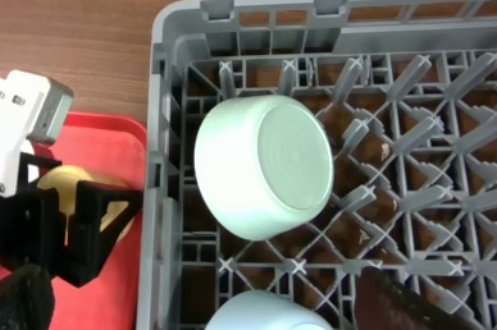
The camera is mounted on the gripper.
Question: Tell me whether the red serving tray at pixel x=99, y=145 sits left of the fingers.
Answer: Yes

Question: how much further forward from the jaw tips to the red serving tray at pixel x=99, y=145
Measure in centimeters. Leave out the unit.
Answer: 31.8

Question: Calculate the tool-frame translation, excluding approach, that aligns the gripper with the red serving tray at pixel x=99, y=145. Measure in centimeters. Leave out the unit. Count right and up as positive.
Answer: [-10.7, -12.1]

